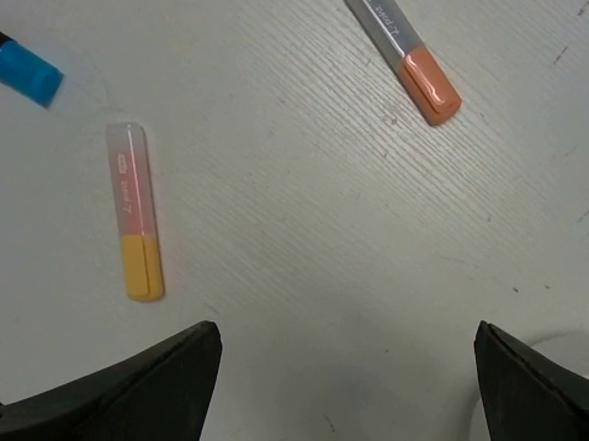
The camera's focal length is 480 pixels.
Q: The orange-capped grey marker at (396, 32) is on the left or the right of the end effector?
A: Right
Q: is the gripper right of the pink-and-yellow marker at (127, 149)
Yes or no?
A: Yes
Q: tcp to the orange-capped grey marker at (396, 32) along the approach axis, how far
Report lengths in centimeters.
A: 22.6 centimetres
Q: Along the approach direction, how far must the gripper still advance to reach the pink-and-yellow marker at (127, 149)? Report lengths in centimeters.
A: 18.3 centimetres
